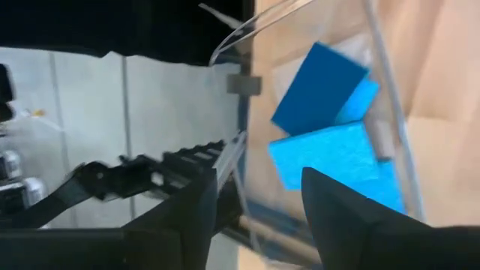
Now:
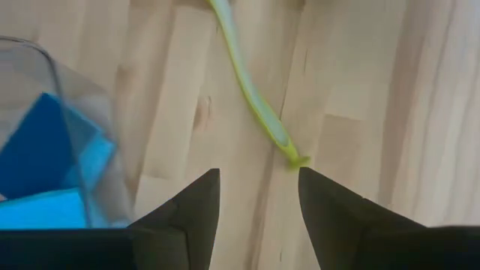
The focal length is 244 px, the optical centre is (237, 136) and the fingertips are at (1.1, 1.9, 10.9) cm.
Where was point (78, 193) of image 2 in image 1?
[361, 126]
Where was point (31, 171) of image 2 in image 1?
[308, 110]
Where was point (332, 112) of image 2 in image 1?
out of view
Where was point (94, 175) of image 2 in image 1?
[359, 115]
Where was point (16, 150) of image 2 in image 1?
[296, 93]
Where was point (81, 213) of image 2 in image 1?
[367, 145]
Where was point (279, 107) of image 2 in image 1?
out of view
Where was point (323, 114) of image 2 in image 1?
out of view
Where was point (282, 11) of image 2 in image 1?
out of view
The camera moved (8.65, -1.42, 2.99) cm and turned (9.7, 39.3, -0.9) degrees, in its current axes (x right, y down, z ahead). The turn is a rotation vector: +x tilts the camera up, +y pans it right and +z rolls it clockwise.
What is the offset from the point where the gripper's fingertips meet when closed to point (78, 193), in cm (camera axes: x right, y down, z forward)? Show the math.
In image 1: (361, 126)
Lens distortion: small
Without the rotation = (361, 126) rotated by (-9.7, -39.3, 0.9) degrees = (183, 169)
Parallax in x = 183 - 78 = 105 px
Pixels from centre = 183 - 237 = -54 px
Depth = (focal length · move right - pixels from centre · move ahead) / parallax = (244 · 8.65 - (-54) · 2.99) / 105 = (2110.6 - (-161.46)) / 105 = 2272.06 / 105 = 21.6 cm
Right of the camera ≈ -14.3 cm
Down from the camera ≈ 5.1 cm
Offset = (right, down, depth) - fingertips = (-14.3, 5.1, 21.6) - (1.1, 1.9, 10.9) = (-15.4, 3.2, 10.7) cm
Between the fingers? no
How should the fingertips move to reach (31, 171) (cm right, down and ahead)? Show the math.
In image 1: (308, 110)
Lens distortion: small
Without the rotation = (308, 110) rotated by (-9.7, -39.3, 0.9) degrees = (133, 153)
Parallax in x = 133 - 31 = 102 px
Pixels from centre = 133 - 237 = -104 px
Depth = (focal length · move right - pixels from centre · move ahead) / parallax = (244 · 8.65 - (-104) · 2.99) / 102 = (2110.6 - (-310.96)) / 102 = 2421.56 / 102 = 23.7 cm
Right of the camera ≈ -20.4 cm
Down from the camera ≈ 3.4 cm
Offset = (right, down, depth) - fingertips = (-20.4, 3.4, 23.7) - (1.1, 1.9, 10.9) = (-21.5, 1.5, 12.8) cm
Between the fingers? no
